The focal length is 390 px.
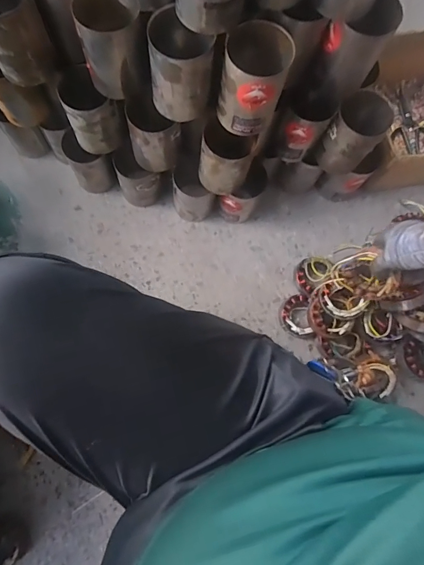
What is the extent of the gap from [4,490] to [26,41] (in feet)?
2.46

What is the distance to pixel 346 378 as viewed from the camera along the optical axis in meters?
0.47

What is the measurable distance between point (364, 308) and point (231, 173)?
34.4cm

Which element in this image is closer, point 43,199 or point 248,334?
point 248,334

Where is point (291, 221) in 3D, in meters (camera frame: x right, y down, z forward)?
(0.179, -0.139, 0.890)

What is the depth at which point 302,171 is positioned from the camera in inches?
31.70

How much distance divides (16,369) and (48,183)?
653 mm

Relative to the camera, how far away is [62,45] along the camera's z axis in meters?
0.59

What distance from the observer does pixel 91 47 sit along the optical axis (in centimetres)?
53.6

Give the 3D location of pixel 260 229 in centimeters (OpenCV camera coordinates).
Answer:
(10.8, -11.8, 87.1)

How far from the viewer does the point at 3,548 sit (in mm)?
672

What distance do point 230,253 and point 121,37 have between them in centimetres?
45.5

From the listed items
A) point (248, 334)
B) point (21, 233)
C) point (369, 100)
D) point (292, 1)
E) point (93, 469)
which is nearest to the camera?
point (93, 469)

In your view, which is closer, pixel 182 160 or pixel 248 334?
pixel 248 334

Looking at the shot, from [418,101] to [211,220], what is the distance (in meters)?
0.60

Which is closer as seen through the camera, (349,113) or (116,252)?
(349,113)

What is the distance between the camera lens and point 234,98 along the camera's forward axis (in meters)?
0.56

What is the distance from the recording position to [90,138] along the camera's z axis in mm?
689

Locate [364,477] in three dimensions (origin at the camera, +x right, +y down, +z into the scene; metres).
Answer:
(0.099, 0.126, 0.259)

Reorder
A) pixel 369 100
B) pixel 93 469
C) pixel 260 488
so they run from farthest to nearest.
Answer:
pixel 369 100 > pixel 93 469 > pixel 260 488

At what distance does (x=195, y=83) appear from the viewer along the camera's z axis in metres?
0.56

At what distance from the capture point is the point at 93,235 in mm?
835

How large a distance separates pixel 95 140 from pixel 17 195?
0.27 metres
